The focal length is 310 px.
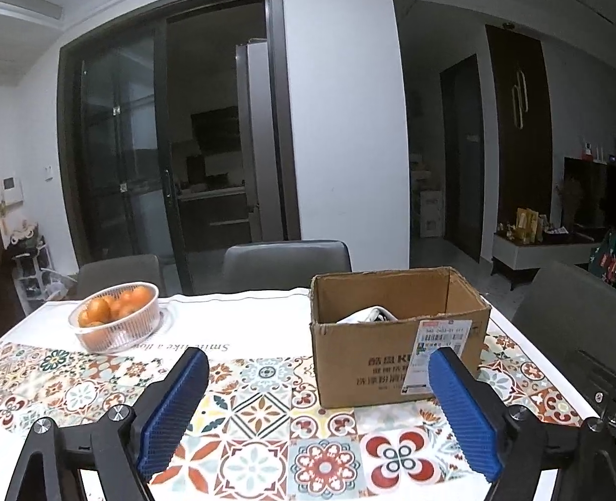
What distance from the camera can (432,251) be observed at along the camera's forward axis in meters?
3.235

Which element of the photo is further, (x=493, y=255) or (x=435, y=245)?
(x=435, y=245)

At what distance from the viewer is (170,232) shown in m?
1.725

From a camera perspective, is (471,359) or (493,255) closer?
(471,359)

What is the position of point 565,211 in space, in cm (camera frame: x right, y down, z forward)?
(234.6, -40.0, 204.3)

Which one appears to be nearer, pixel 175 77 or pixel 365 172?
pixel 365 172

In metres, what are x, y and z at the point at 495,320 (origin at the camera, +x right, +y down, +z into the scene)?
(0.404, 0.147, 0.556)

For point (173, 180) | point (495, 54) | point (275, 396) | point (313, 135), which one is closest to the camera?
point (275, 396)

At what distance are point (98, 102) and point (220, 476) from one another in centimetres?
215.8

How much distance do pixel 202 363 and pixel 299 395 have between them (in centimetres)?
37.7

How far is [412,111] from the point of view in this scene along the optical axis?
3663 millimetres

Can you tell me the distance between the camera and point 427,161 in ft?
12.351

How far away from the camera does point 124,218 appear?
5.669 feet

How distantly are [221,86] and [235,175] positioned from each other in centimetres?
117.2

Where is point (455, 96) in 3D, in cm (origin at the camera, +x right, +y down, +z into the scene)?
(164.0, -177.1, 284.8)

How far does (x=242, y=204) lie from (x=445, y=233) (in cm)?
252.8

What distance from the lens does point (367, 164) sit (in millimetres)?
1517

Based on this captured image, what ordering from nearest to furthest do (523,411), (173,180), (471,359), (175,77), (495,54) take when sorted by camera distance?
1. (523,411)
2. (471,359)
3. (173,180)
4. (495,54)
5. (175,77)

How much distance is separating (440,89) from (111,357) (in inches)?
160.41

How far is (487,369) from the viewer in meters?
0.427

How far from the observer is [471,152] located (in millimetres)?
2732

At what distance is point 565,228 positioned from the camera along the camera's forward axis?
205.0 centimetres

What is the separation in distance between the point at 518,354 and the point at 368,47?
1535 mm
